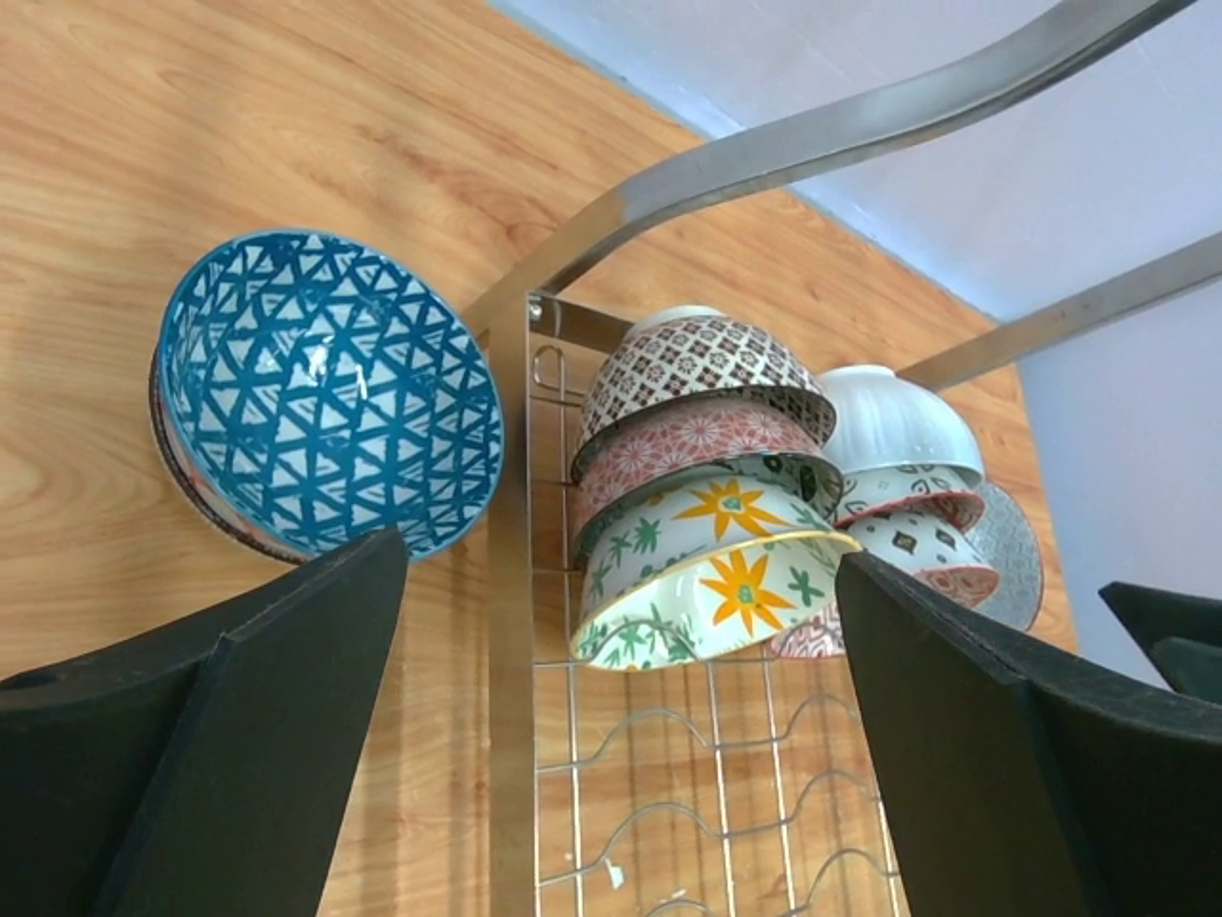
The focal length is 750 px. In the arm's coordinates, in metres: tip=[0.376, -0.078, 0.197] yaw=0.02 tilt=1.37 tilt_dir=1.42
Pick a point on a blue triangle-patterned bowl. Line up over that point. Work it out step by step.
Blue triangle-patterned bowl: pixel (325, 396)
Where the gripper would land: (314, 670)
Gap right in the picture ≈ -0.025 m
Gap up in the picture ≈ 0.096 m
Picture right, in the arm's axes = (cos(yaw), sin(yaw)) = (cos(0.02), sin(0.02)) = (1.000, 0.020)
Picture up, in the arm's axes = (-sin(yaw), cos(yaw)) = (-0.020, 1.000)
Move = gap right × picture right + gap up × picture up = -0.025 × (1.000, 0.020) + 0.096 × (-0.020, 1.000) = (-0.027, 0.096) m
New position = tip + move = (0.376, -0.078) + (-0.027, 0.096) = (0.349, 0.018) m
Length of the move = √((-0.027)² + 0.096²) = 0.100 m
Lined up before moving (within 0.02 m)? 0.100 ≥ 0.02, so no
